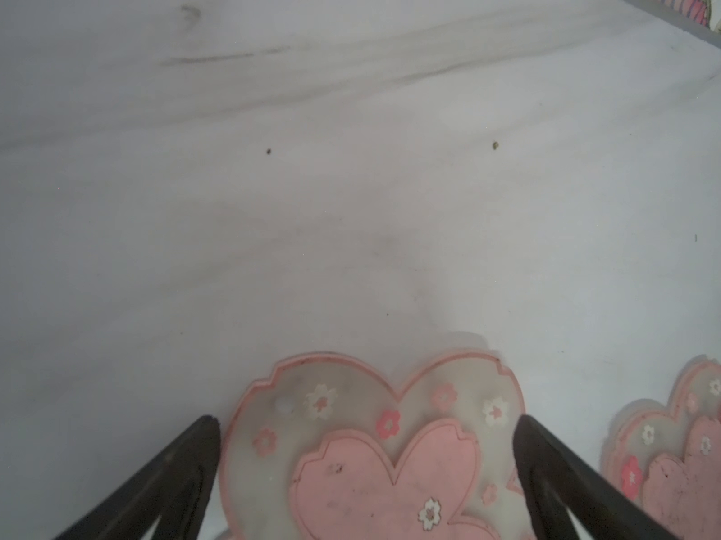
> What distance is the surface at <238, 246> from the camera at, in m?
0.104m.
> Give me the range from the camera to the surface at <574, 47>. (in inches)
6.0in.
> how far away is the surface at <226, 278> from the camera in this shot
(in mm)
102mm.
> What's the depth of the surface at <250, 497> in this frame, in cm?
10.3cm.
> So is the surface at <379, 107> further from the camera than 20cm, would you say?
No.
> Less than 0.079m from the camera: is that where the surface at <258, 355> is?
No.
